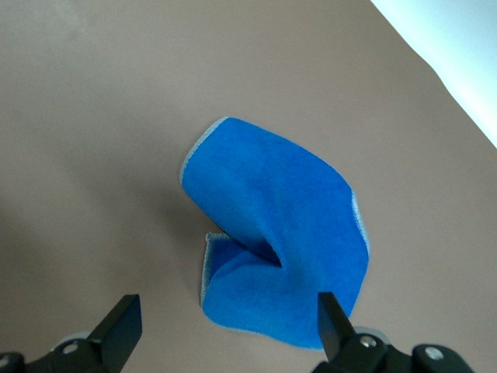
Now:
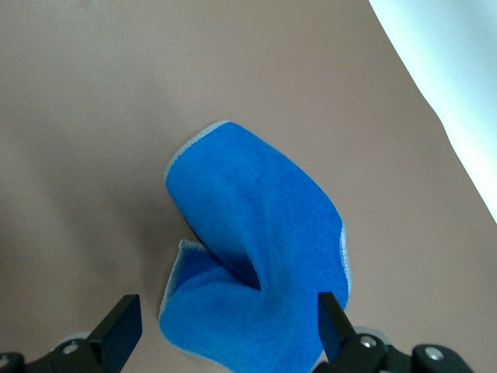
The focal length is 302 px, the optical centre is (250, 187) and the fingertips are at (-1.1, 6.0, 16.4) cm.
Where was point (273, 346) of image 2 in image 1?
[304, 312]
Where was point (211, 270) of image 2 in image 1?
[238, 256]
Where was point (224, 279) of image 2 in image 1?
[250, 261]
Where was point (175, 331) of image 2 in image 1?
[217, 313]
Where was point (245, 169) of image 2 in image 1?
[250, 161]
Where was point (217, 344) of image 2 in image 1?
[255, 318]
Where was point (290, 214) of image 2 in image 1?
[299, 193]
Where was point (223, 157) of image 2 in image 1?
[228, 153]
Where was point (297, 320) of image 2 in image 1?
[323, 285]
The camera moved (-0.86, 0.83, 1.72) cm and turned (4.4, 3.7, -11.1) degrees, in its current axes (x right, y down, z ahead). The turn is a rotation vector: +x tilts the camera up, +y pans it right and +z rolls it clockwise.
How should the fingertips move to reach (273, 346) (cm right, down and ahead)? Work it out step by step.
Same point in image 1: (304, 312)
Lens distortion: small
Corrected for the turn = (304, 312) rotated by (-4.4, -3.7, 11.1) degrees = (258, 346)
Disparity in x = 258 − 273 = -15 px
Pixels from centre = 258 − 250 = 8 px
Depth = (focal length × move right − pixels from centre × move ahead) / disparity = (302 × (-0.86) − 8 × 1.72) / (-15) = (-259.72 − 13.76) / (-15) = -273.48 / (-15) = 18.2 cm
Right of the camera ≈ 1.4 cm
Down from the camera ≈ 9.7 cm
From the fingertips = (right, down, depth) − fingertips = (1.4, 9.7, 18.2) − (-1.1, 6.0, 16.4) = (2.5, 3.7, 1.8) cm
If I closed now, would that point be between the fingertips? no
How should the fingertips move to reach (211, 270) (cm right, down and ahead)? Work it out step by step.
Same point in image 1: (238, 256)
Lens distortion: small
Corrected for the turn = (238, 256) rotated by (-4.4, -3.7, 11.1) degrees = (202, 276)
Disparity in x = 202 − 211 = -9 px, too small to triangulate
Estimated depth ≈ 20.5 cm
Right of the camera = (x − centre x) × depth / focal length = (211 − 250) × 20.5 / 302 = -2.6 cm
Down from the camera = (y − centre y) × depth / focal length = (270 − 187) × 20.5 / 302 = 5.6 cm
From the fingertips = (right, down, depth) − fingertips = (-2.6, 5.6, 20.5) − (-1.1, 6.0, 16.4) = (-1.5, -0.4, 4.1) cm
If I closed now, would that point be between the fingertips? no
